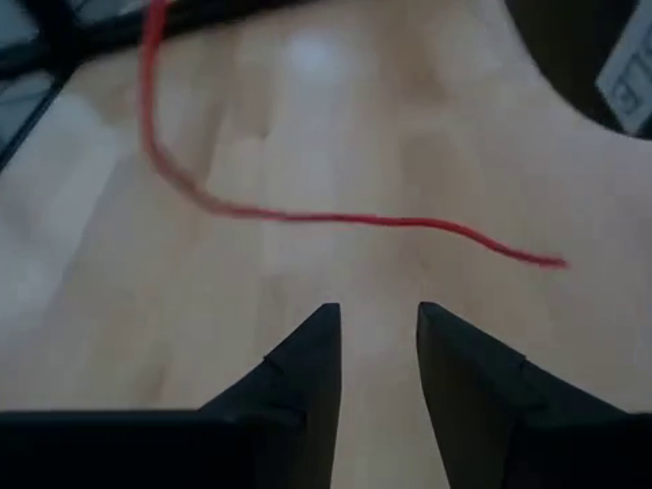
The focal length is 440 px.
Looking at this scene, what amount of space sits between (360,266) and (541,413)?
16.6 centimetres

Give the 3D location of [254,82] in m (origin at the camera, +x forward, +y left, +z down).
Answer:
(0.384, 0.062, -0.141)

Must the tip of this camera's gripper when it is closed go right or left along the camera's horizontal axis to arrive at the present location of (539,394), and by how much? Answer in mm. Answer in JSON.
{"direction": "right", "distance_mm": 17}

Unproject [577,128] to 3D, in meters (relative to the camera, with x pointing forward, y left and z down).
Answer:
(0.253, -0.147, -0.068)

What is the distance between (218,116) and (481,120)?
0.668 ft

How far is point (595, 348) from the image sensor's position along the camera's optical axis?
0.168 metres

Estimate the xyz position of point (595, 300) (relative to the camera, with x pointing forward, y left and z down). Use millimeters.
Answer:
(180, -113, 24)

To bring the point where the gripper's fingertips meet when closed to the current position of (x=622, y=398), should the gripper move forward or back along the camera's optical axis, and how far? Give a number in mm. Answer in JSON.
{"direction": "forward", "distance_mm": 45}

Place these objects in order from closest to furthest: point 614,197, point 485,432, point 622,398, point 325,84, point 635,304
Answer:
1. point 485,432
2. point 622,398
3. point 635,304
4. point 614,197
5. point 325,84

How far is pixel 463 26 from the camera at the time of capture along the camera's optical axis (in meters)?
0.367

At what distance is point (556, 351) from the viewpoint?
171 mm

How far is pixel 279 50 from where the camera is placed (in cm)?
41.6

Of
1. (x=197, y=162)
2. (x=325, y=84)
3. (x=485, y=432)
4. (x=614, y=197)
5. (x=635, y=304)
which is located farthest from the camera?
(x=325, y=84)

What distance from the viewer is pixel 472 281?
201 millimetres

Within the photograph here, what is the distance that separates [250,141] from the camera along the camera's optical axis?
322 millimetres

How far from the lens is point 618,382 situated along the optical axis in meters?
0.158

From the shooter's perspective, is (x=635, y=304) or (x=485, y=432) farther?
(x=635, y=304)

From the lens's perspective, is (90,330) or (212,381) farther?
(90,330)

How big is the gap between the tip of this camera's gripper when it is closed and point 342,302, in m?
0.102

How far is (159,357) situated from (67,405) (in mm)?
46

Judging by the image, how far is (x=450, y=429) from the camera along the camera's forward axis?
0.081m

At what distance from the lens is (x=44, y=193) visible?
0.339 m

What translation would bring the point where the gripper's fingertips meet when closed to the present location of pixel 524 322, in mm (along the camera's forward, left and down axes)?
(73, -70, 13)

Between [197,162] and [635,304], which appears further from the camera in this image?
[197,162]

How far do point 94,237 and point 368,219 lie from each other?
0.590 ft

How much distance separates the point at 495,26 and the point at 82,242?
35.0 centimetres

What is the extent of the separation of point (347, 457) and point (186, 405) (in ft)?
0.247
